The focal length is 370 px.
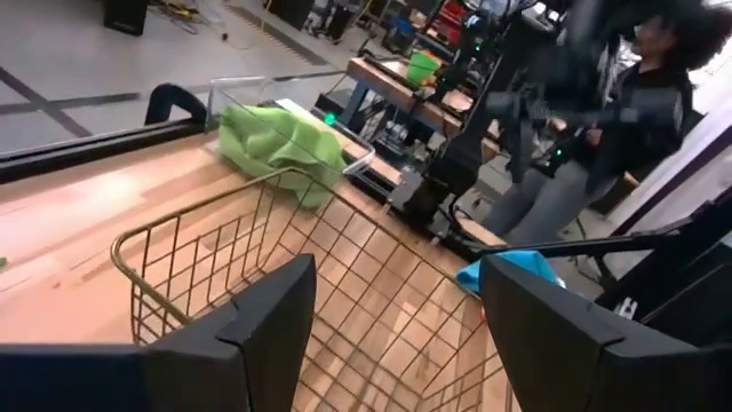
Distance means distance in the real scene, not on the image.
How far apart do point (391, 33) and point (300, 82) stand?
2.467m

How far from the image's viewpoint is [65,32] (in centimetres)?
233.1

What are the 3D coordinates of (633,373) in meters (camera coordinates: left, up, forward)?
(-0.039, -0.024, 0.054)

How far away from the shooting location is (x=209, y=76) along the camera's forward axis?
9.361 feet

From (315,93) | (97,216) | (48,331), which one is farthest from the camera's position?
(315,93)

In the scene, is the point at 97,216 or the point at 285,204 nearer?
the point at 97,216

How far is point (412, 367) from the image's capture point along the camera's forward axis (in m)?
0.426

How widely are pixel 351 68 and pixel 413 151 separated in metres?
1.181

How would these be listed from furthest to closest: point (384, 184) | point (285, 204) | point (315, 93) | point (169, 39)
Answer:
point (315, 93), point (169, 39), point (384, 184), point (285, 204)

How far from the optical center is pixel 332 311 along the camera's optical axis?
435 mm

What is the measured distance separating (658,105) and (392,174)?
20.48 inches

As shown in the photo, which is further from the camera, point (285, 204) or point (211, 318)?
point (285, 204)

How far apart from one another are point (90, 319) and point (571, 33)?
1.710ft

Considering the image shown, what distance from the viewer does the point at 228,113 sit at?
0.541 meters

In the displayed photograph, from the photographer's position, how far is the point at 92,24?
2.577 m

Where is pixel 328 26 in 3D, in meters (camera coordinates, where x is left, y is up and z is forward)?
(0.591, 2.723, 5.509)

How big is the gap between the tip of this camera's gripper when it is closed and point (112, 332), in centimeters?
30.6

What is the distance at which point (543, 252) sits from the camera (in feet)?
2.072

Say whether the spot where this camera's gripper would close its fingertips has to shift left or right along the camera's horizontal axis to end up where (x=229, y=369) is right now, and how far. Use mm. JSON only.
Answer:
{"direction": "left", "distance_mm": 30}

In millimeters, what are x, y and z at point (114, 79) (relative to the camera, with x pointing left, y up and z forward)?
(1515, 775, 2191)

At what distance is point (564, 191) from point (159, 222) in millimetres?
1660

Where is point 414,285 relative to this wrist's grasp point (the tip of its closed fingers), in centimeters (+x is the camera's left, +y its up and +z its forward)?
(-5.8, -9.4, 43.9)

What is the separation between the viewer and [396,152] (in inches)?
105.63

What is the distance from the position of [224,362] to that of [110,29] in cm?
347.4

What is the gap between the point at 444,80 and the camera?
1858 millimetres

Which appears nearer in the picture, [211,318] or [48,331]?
[211,318]

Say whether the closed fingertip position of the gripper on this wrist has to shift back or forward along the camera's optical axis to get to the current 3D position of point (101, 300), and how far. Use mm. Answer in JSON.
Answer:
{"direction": "forward", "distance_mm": 209}
